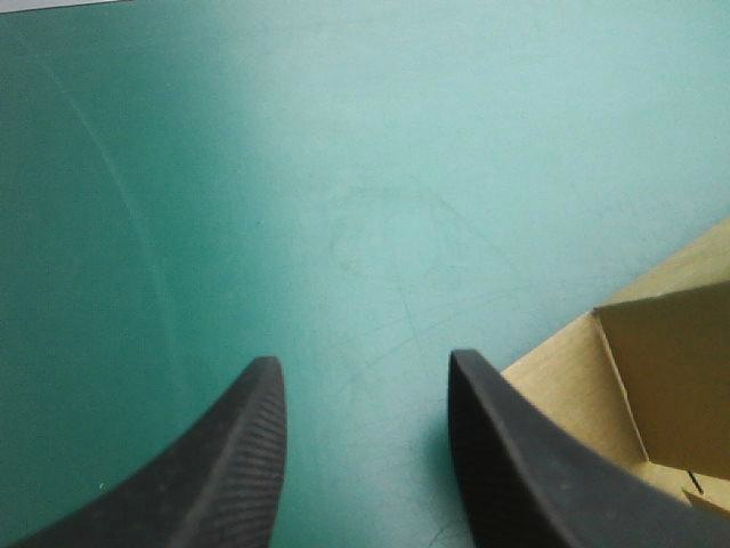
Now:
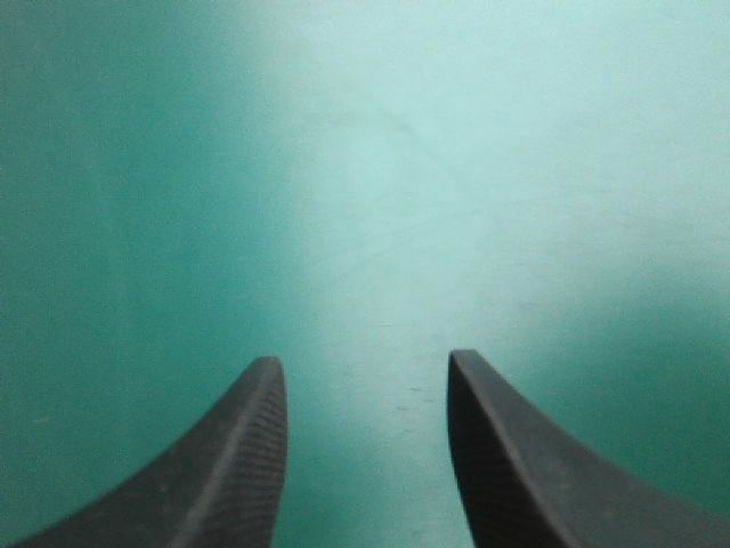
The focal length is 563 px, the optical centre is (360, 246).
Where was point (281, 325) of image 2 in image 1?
[323, 396]
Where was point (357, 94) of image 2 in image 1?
[394, 171]
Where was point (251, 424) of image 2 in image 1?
on the gripper
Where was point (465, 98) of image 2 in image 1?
[496, 180]
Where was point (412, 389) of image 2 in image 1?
hidden
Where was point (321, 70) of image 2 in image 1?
[360, 147]
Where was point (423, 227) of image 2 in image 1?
[461, 301]
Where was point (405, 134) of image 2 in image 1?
[440, 210]
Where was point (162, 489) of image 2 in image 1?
on the gripper
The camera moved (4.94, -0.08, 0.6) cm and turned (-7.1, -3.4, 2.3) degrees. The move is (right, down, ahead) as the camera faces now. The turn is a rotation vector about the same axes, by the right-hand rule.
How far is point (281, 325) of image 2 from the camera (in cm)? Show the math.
In image 1: (323, 396)
Lens distortion: small
With the camera's turn undone = (323, 396) rotated by (7.1, 3.4, -2.3) degrees = (362, 324)
Disparity in x = 362 − 281 = 81 px
Pixels from centre = 362 − 360 = 2 px
Depth = (focal length × move right − pixels from centre × move ahead) ÷ disparity = (563 × 4.94 − 2 × 0.6) ÷ 81 = (2781.22 − 1.2) ÷ 81 = 2780.02 ÷ 81 = 34.3 cm
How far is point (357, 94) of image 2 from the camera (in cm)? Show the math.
In image 1: (394, 171)
Lens distortion: small
With the camera's turn undone = (394, 171) rotated by (7.1, 3.4, -2.3) degrees = (424, 96)
Disparity in x = 424 − 357 = 67 px
Pixels from centre = 424 − 360 = 64 px
Depth = (focal length × move right − pixels from centre × move ahead) ÷ disparity = (563 × 4.94 − 64 × 0.6) ÷ 67 = (2781.22 − 38.4) ÷ 67 = 2742.82 ÷ 67 = 40.9 cm
